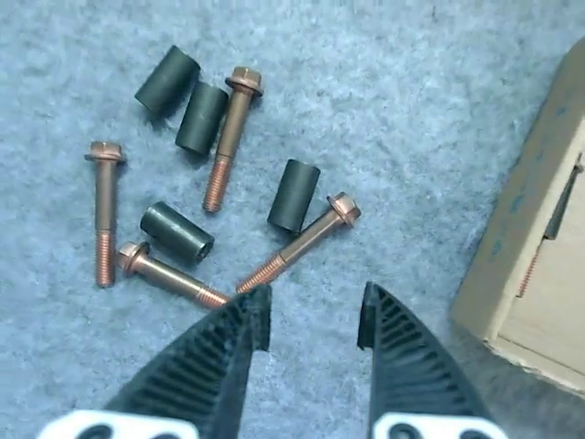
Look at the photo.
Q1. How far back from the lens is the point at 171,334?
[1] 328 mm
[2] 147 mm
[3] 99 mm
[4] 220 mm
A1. 4

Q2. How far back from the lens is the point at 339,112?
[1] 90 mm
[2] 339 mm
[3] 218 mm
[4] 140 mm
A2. 3

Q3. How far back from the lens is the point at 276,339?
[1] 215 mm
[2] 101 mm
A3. 1

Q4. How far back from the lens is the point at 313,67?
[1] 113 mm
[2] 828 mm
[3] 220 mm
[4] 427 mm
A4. 3

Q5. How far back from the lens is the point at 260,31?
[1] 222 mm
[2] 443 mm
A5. 1

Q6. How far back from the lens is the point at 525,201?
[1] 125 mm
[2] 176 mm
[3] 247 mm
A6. 2

